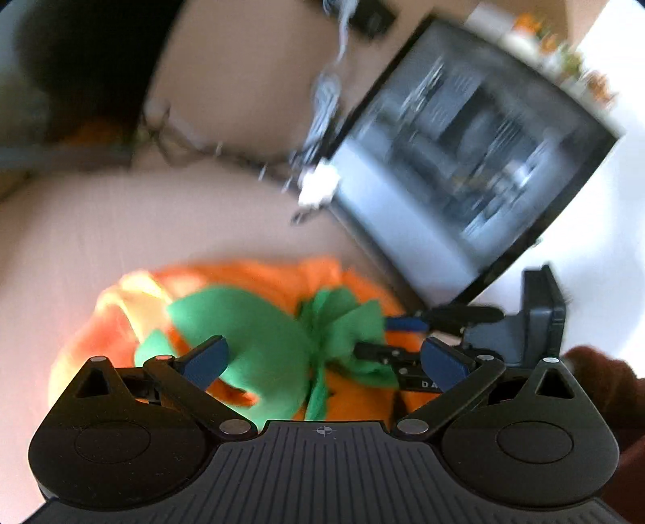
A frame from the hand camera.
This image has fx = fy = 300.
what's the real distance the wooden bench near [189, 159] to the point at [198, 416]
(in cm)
Not in frame
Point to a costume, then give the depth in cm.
[249, 278], 24.3 cm
